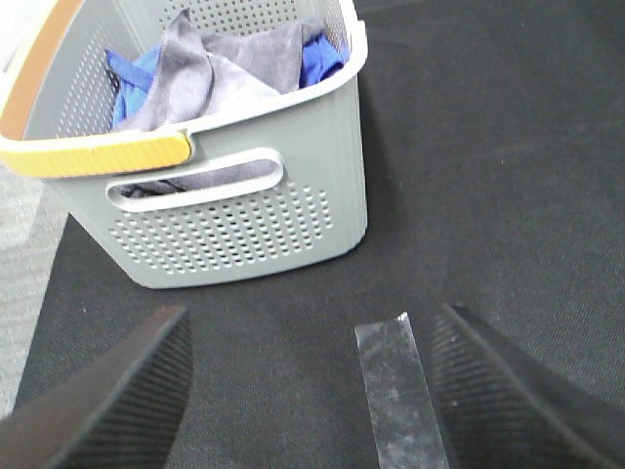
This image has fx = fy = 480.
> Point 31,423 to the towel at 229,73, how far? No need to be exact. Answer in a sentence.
The distance of point 31,423 from the towel at 229,73 is about 0.46 metres.
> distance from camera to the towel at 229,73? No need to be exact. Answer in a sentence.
The distance between the camera and the towel at 229,73 comes out to 0.49 metres.
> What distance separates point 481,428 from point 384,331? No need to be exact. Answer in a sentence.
The segment joining point 481,428 and point 384,331 has a length of 0.30 metres.
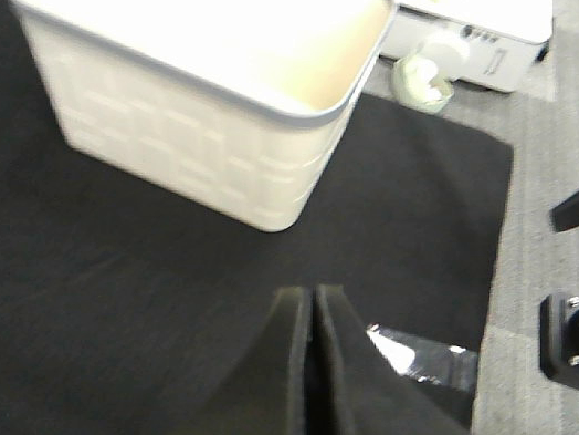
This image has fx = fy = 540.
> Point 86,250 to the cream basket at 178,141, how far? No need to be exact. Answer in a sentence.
The distance of point 86,250 from the cream basket at 178,141 is about 0.16 metres.
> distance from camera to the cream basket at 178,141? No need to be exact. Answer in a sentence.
The distance between the camera and the cream basket at 178,141 comes out to 0.56 metres.
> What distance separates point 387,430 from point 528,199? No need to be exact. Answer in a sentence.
The segment joining point 387,430 and point 528,199 has a length of 1.66 metres.
